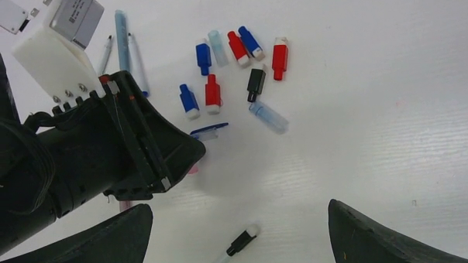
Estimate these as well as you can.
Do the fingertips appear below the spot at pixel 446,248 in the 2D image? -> No
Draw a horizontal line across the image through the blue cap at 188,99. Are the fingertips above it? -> No
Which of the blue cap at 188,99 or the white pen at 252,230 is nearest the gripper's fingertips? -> The white pen
